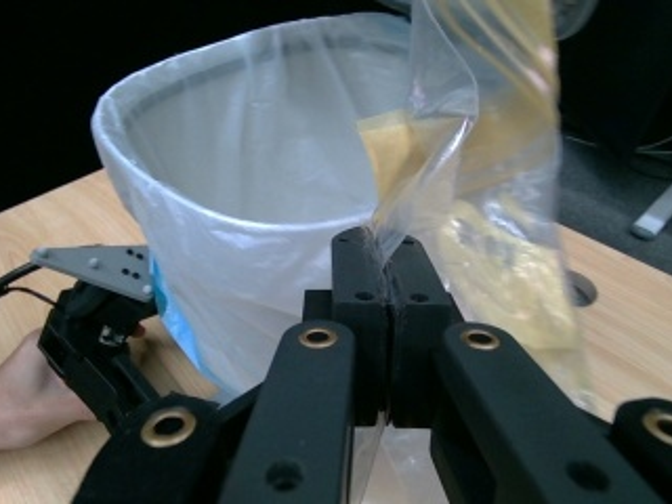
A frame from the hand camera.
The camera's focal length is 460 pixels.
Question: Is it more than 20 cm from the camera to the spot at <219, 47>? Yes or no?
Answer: yes

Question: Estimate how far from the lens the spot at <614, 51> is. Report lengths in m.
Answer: Close to 1.455 m.

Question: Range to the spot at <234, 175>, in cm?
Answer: Close to 31.9 cm.

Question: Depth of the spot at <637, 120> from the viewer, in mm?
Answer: It's roughly 1440 mm from the lens.

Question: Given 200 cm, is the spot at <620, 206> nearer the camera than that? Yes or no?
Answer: yes

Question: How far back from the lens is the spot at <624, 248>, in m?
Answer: Its depth is about 1.370 m.

